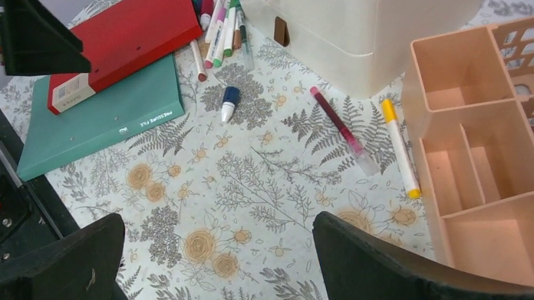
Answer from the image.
**Which side of the photo is the teal folder on, left or right?**
left

**If this picture were projected onto a translucent screen, which side would the teal folder be on for someone watching from behind it: left or right?**
right

**Mirror this picture across its vertical midline: is the peach organizer at (473, 76) now left or right of centre?**
left

**Which half of the photo should I crop off to keep the part of the peach organizer at (473, 76), left or right?**
left

